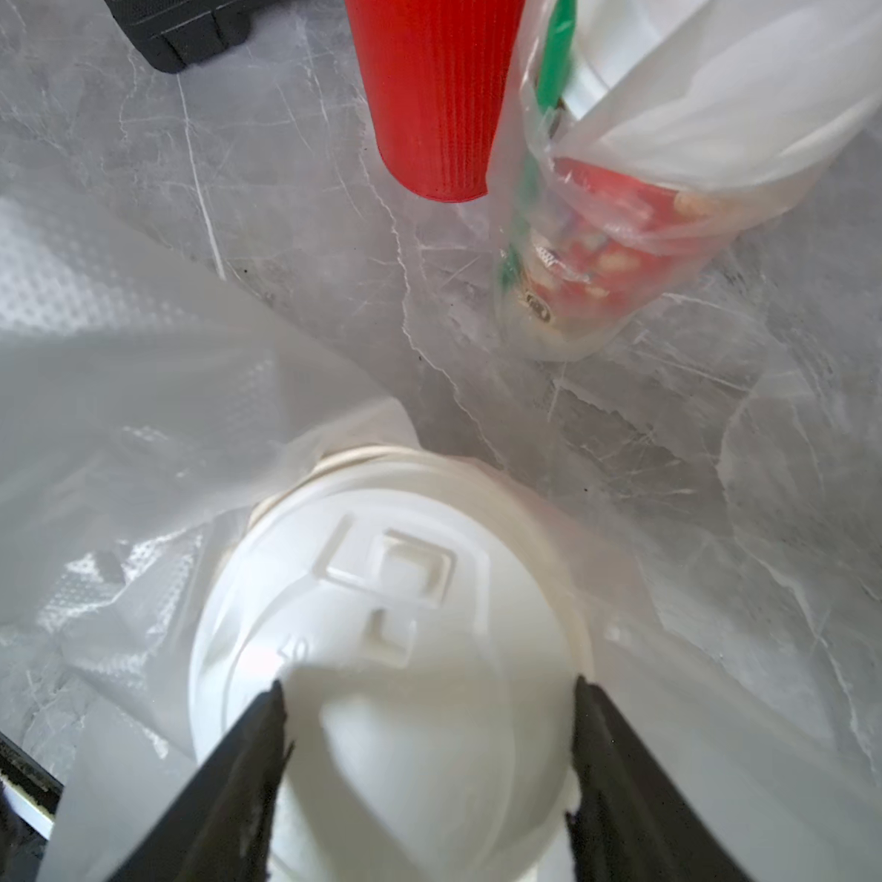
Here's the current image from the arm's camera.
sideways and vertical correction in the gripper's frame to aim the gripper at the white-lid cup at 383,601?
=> 0.2 in left; 0.9 in up.
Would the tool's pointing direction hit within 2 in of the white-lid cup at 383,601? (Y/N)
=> Y.
